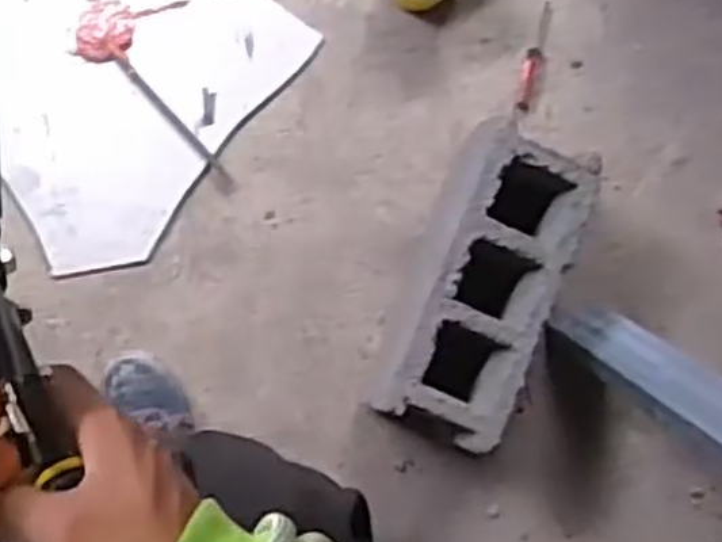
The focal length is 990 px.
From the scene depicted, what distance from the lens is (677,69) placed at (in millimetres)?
1437

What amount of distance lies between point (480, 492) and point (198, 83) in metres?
0.67

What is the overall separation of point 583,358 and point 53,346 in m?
0.70

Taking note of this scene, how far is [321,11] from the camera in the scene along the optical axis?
1.37 metres

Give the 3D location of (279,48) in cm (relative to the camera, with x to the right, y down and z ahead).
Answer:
(-11.7, -31.1, 135.1)

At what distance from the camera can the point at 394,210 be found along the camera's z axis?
136.1 cm

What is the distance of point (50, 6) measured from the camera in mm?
1276

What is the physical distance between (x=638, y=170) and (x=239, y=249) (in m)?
0.57

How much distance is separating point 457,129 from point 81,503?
1.08 meters

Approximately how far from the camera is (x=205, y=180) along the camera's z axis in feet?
4.31

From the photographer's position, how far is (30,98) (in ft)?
4.18

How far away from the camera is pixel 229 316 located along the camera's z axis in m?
1.32

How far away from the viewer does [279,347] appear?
1.34 meters

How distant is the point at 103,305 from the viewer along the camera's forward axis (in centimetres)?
129.2

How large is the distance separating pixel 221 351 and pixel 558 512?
50.4 centimetres

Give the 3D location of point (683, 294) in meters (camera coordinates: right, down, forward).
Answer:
(0.433, 0.029, 1.448)

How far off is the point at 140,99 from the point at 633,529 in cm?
87.8

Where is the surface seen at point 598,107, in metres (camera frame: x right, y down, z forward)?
(0.317, -0.229, 1.415)
